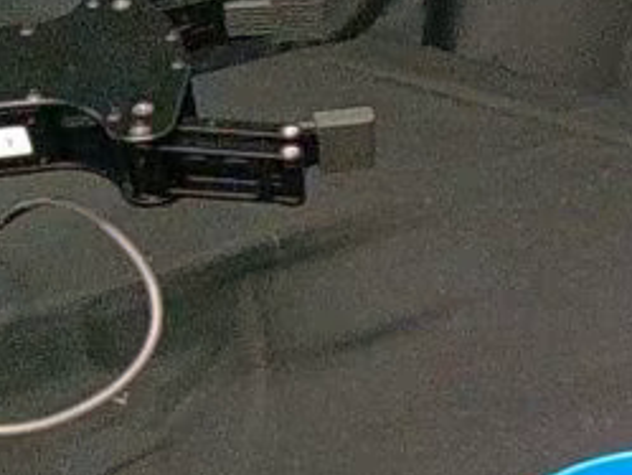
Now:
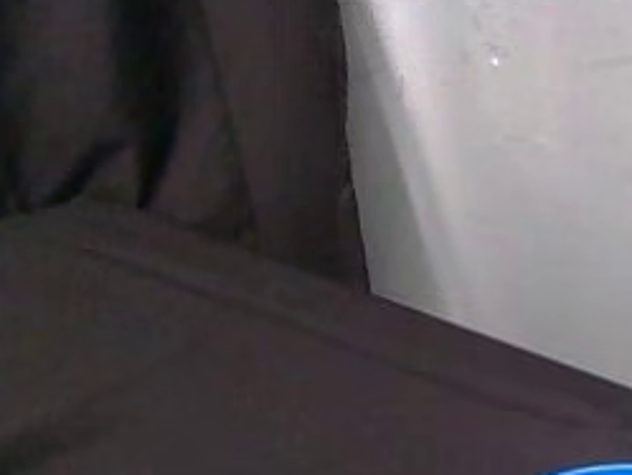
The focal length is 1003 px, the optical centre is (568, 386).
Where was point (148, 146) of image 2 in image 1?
out of view
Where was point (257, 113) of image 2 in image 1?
out of view
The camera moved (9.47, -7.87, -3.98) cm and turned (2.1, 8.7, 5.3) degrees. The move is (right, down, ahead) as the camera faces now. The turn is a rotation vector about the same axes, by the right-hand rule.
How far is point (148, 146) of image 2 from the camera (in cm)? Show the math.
Same point in image 1: out of view, so can't triangulate
Estimated depth ≈ 83.0 cm
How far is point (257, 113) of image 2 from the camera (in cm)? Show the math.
Same point in image 1: out of view, so can't triangulate
Estimated depth ≈ 82.3 cm
